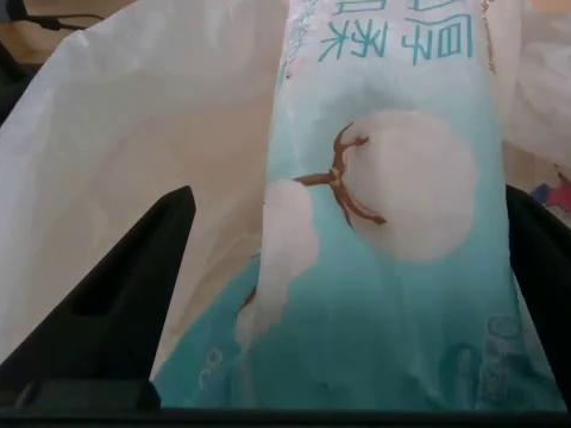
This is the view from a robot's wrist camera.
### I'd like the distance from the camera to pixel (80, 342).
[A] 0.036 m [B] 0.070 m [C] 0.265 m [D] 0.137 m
[B]

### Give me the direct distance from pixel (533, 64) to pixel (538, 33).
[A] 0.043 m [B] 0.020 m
[B]

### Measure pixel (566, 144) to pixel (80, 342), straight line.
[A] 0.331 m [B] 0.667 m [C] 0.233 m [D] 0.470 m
[C]

